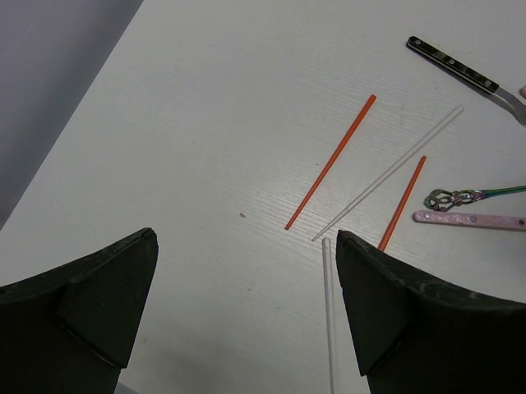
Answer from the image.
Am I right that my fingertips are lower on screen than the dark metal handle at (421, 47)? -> yes
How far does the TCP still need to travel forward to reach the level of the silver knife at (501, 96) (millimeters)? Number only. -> 244
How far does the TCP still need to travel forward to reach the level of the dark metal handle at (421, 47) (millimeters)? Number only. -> 305
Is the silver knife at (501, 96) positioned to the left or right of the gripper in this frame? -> right
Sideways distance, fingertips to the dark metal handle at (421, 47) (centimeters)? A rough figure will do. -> right 20
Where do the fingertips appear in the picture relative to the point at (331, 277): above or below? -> above
